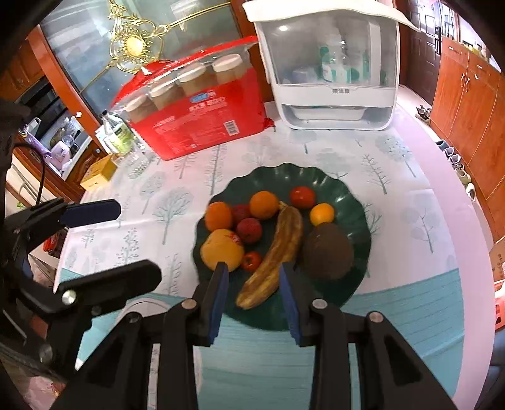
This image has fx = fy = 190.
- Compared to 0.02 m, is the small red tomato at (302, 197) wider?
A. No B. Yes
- B
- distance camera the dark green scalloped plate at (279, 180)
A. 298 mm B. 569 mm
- A
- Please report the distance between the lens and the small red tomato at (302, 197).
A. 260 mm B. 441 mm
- A
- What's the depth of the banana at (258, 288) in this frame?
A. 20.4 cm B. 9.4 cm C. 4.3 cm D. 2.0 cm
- A
